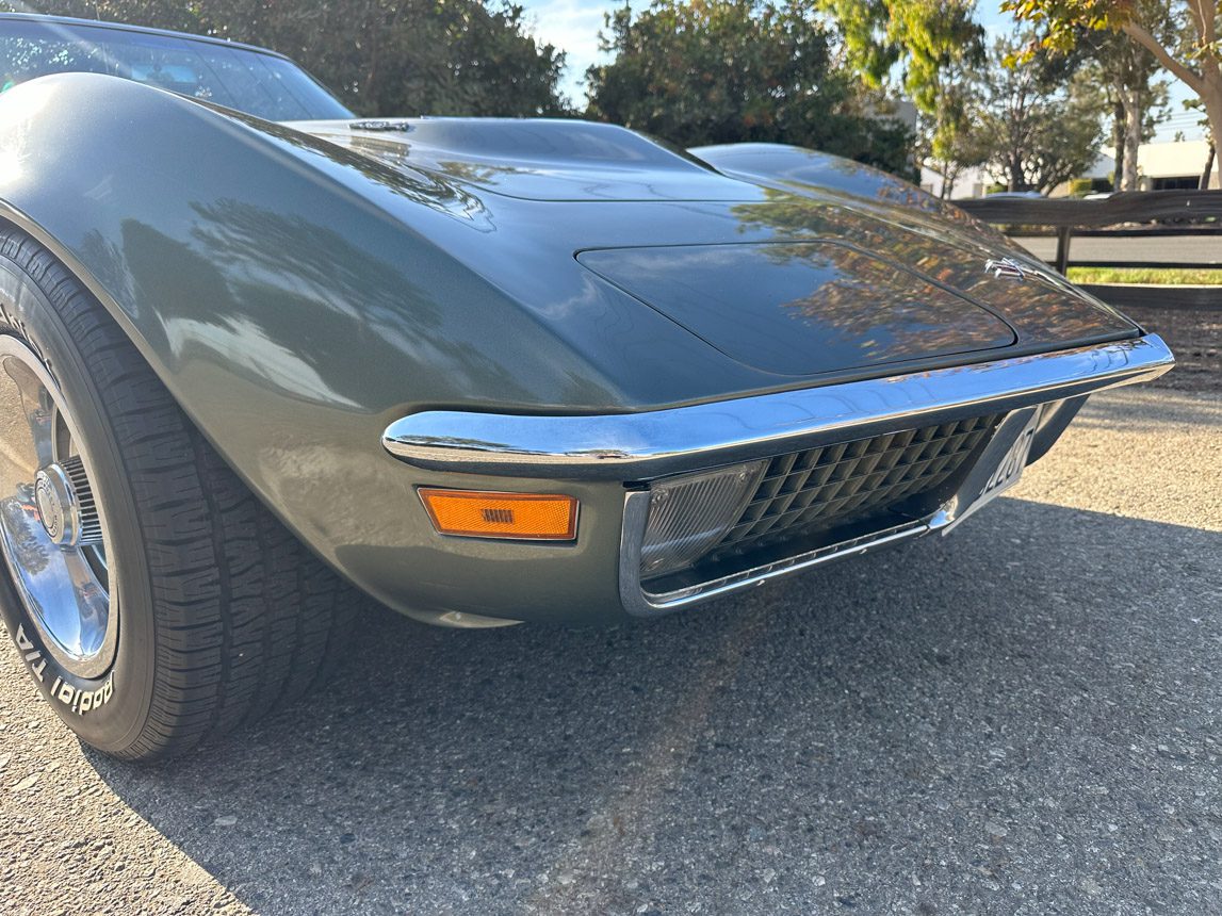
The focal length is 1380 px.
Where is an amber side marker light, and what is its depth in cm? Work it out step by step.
Position in the image: (501, 514)
Endpoints: (424, 507), (575, 521)
Size in pixels = √((575 − 424)² + (521 − 507)²) = 152 px
Physical size ≈ 16.6 cm
Depth = focal length × physical size / size in pixels = 1380 × 16.6 / 152 = 150.7 cm
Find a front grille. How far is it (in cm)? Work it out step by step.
Position in the image: (852, 483)
Endpoints: (700, 560), (998, 419)
Size in pixels = √((998 − 700)² + (560 − 419)²) = 330 px
Physical size ≈ 41.6 cm
Depth = focal length × physical size / size in pixels = 1380 × 41.6 / 330 = 174.0 cm
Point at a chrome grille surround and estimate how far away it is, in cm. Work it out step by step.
Position in the image: (832, 538)
Endpoints: (623, 596), (1041, 413)
Size in pixels = √((1041 − 623)² + (596 − 413)²) = 456 px
Physical size ≈ 57.9 cm
Depth = focal length × physical size / size in pixels = 1380 × 57.9 / 456 = 175.2 cm
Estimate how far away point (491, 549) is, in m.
1.522
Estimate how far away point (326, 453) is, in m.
1.536
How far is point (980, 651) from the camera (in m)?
2.066
